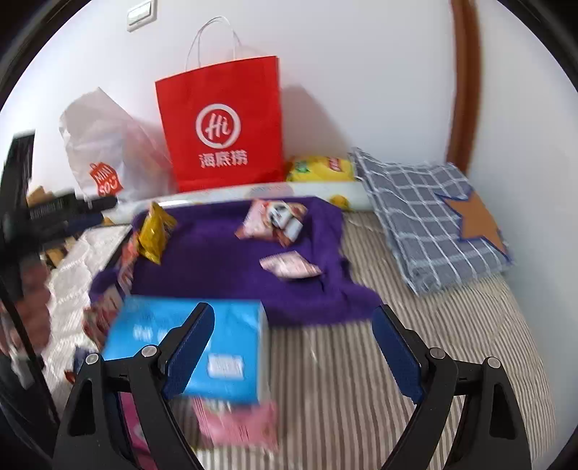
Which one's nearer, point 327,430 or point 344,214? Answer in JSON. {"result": "point 327,430"}
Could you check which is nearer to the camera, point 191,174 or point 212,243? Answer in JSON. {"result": "point 212,243"}
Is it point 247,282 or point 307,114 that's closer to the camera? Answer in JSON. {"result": "point 247,282"}
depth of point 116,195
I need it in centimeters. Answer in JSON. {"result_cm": 36.3}
